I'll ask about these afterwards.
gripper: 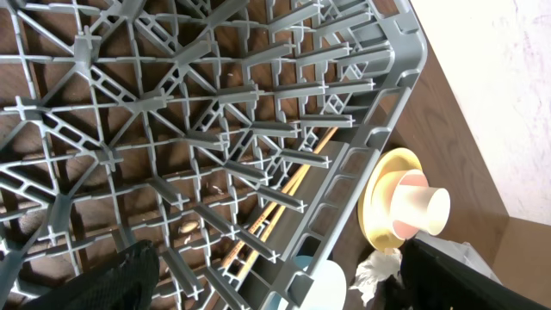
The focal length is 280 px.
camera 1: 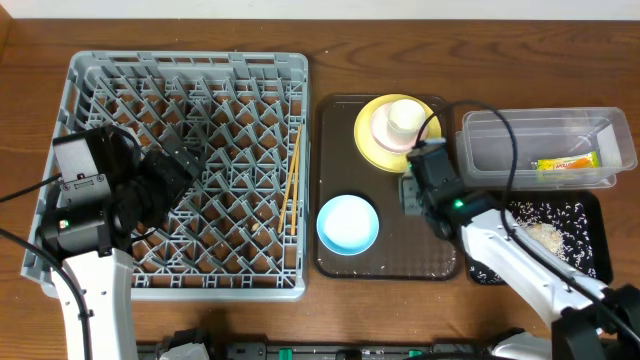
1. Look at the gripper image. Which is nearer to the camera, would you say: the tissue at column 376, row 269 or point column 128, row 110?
Point column 128, row 110.
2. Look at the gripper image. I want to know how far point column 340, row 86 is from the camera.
34 cm.
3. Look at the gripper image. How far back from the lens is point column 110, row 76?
24 cm.
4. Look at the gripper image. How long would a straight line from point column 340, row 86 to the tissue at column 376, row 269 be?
33 cm.
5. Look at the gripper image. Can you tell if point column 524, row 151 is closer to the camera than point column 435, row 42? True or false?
False.
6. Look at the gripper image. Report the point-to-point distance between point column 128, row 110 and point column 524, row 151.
84 cm.
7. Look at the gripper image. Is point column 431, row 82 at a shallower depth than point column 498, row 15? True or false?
False.
